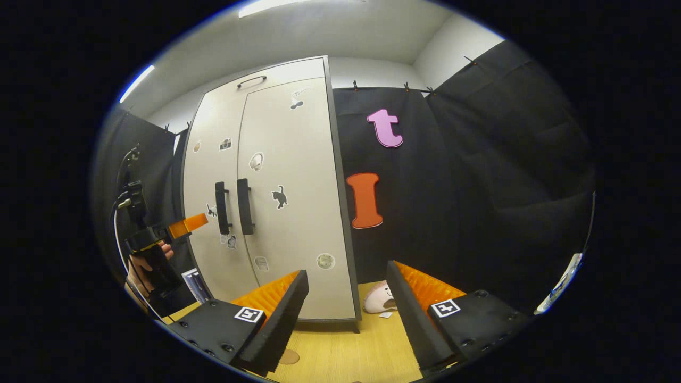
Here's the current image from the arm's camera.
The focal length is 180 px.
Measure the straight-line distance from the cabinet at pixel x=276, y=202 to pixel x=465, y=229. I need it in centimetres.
It comes to 98.2 cm.
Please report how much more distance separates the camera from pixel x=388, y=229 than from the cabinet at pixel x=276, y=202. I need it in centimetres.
The gap is 48.9 cm.
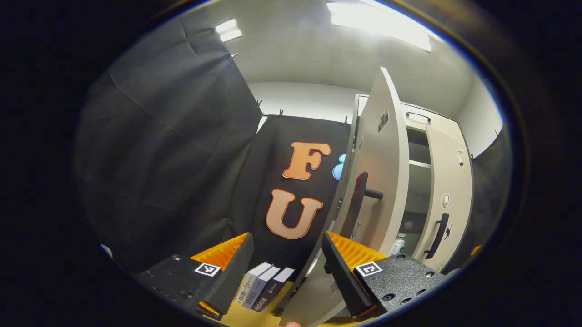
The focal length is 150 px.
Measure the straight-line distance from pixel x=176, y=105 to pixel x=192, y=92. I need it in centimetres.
It comes to 10.6 cm.
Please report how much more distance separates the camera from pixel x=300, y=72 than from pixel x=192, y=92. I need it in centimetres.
The gap is 149.7 cm.
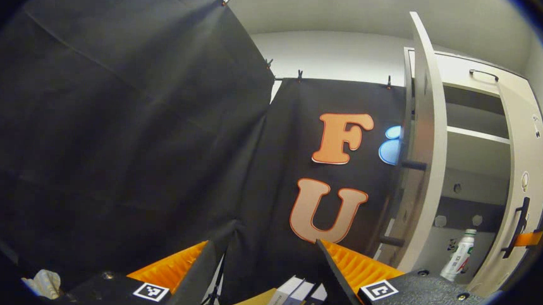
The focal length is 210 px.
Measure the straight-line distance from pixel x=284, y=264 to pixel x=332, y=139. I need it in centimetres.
It comes to 73.9 cm.
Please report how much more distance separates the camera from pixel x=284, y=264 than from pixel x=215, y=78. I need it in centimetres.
The gap is 15.1 cm.
